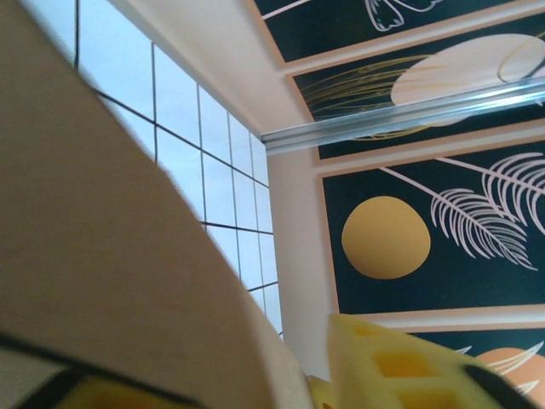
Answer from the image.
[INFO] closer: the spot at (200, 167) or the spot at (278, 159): the spot at (200, 167)
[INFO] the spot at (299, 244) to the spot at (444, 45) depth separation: 10.0 inches
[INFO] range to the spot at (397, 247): 28.0 inches
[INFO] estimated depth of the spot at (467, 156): 27.2 inches
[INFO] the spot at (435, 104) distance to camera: 27.3 inches
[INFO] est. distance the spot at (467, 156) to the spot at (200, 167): 22.0 inches
